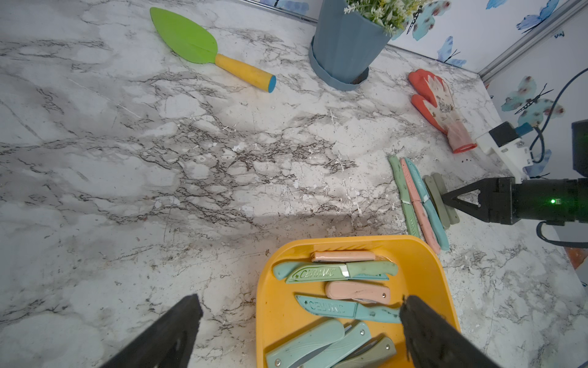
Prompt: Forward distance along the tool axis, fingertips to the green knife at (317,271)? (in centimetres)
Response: The green knife at (317,271): 12.5 centimetres.

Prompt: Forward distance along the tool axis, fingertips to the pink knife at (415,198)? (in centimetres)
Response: The pink knife at (415,198): 26.8 centimetres.

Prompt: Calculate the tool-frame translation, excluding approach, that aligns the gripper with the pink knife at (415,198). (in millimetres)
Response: The sideways and vertical offset from the gripper's axis to the pink knife at (415,198) is 218 millimetres to the right and 101 millimetres down.

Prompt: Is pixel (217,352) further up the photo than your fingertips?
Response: No.

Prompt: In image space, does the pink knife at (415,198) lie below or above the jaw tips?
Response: In the photo, the pink knife at (415,198) is above the jaw tips.

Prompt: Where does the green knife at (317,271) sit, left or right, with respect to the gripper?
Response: Right!

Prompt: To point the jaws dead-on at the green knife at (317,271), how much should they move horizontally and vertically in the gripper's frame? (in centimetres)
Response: It's 2.6 centimetres to the right and 11.8 centimetres down in the gripper's frame.

